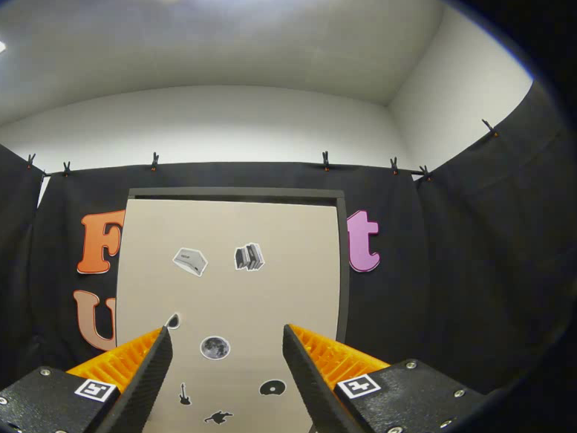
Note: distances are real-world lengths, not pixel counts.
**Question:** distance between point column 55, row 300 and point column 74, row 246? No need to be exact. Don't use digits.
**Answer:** Thirty-one centimetres

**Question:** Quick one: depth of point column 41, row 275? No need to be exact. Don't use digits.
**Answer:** Sixty-two centimetres

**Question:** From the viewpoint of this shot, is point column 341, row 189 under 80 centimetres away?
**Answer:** No

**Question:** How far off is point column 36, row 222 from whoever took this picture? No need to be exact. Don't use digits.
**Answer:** Sixty-nine centimetres

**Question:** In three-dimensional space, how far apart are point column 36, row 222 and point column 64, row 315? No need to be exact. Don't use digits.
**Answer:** Fifty-four centimetres

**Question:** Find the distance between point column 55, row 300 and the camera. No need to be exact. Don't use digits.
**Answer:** Sixty-two centimetres

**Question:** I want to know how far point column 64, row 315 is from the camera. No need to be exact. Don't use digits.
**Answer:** Sixty-two centimetres

